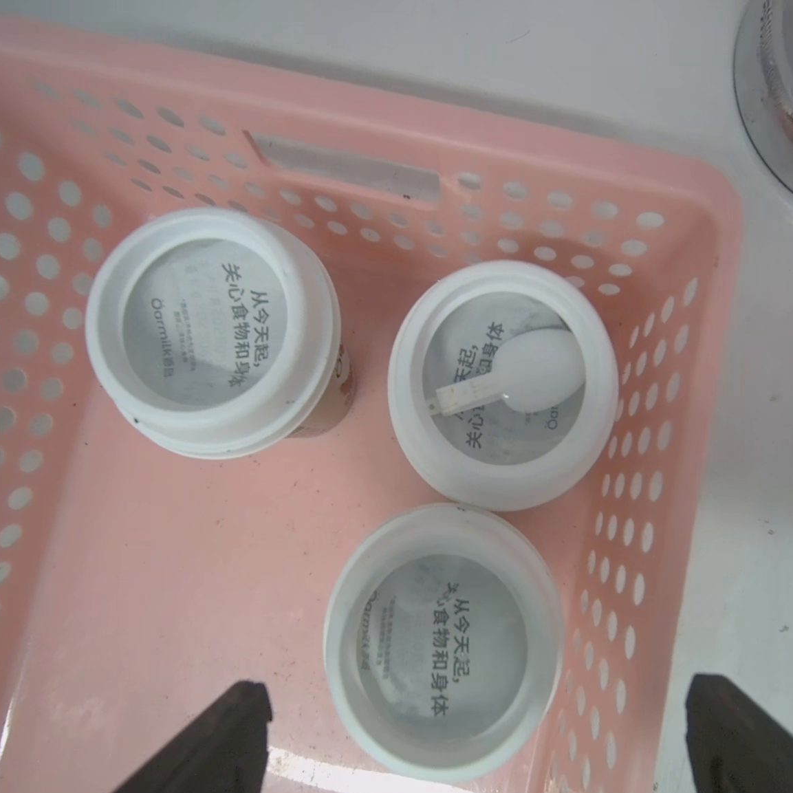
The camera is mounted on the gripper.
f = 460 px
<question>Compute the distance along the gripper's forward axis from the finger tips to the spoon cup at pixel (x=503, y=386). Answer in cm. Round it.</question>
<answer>7 cm</answer>
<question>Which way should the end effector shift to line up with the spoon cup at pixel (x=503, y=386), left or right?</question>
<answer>right</answer>
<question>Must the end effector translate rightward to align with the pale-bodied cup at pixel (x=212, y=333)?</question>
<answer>no</answer>
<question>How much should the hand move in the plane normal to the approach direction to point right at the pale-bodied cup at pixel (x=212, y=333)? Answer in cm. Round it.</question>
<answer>8 cm to the left, 5 cm up</answer>
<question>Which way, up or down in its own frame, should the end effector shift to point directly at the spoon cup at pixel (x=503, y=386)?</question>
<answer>up</answer>
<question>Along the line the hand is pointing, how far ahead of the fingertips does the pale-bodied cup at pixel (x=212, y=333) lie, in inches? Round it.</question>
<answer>3 in</answer>
